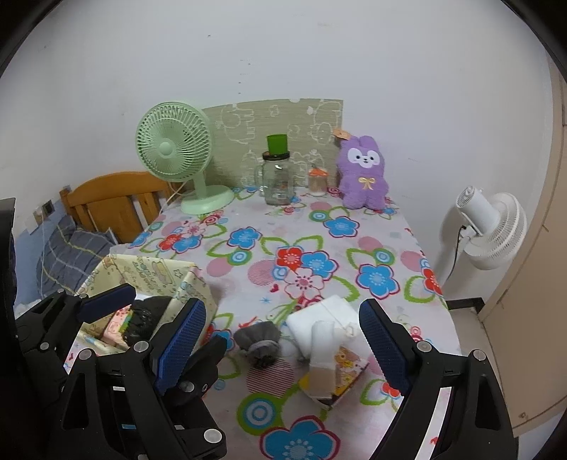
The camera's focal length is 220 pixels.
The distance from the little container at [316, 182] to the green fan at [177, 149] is 37.9cm.
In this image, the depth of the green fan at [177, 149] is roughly 42.9cm.
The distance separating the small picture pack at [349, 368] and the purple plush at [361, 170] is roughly 46.8cm.
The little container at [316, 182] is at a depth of 59.5cm.
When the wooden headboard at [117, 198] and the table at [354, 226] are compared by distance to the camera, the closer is the table.
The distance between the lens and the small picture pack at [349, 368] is 21.1cm.
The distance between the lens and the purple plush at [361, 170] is 51.6cm.
